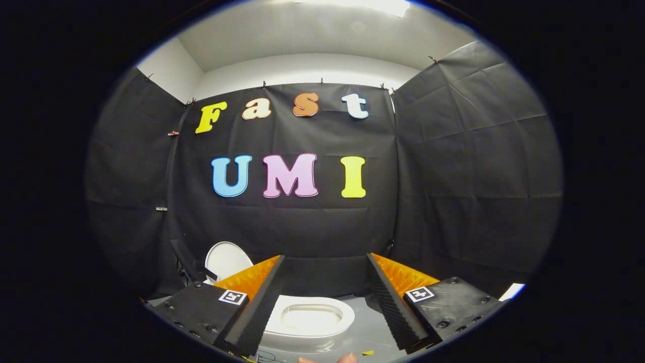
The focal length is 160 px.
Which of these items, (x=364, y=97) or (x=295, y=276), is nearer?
(x=295, y=276)

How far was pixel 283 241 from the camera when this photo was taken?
102.5 centimetres

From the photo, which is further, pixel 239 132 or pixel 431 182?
pixel 239 132

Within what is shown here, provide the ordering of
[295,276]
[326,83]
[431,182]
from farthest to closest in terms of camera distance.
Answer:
[326,83] → [295,276] → [431,182]

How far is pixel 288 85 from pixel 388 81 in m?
0.95

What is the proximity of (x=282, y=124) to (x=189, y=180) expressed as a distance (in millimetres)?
939

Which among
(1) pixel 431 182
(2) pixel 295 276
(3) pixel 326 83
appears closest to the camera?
(1) pixel 431 182

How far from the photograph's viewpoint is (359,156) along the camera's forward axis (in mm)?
1104

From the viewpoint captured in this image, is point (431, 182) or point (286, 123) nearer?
point (431, 182)

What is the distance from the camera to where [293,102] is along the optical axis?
1101mm

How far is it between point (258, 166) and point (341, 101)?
85.5cm

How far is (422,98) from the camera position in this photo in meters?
0.80

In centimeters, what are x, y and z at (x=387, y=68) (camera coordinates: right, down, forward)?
(66.9, -145.7, 123.4)

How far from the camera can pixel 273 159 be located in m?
1.06

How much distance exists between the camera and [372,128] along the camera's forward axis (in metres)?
1.12

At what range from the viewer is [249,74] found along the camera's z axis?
3.600ft

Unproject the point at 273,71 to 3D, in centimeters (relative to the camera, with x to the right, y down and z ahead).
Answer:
(-51.8, -123.7, 112.1)

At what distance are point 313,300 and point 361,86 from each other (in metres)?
1.85

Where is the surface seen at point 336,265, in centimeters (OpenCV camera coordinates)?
(7.1, 68.0, 104.1)

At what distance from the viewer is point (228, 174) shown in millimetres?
1020

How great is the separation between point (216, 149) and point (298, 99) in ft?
2.56

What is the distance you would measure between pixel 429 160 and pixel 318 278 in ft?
3.98

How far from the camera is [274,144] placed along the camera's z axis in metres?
1.07
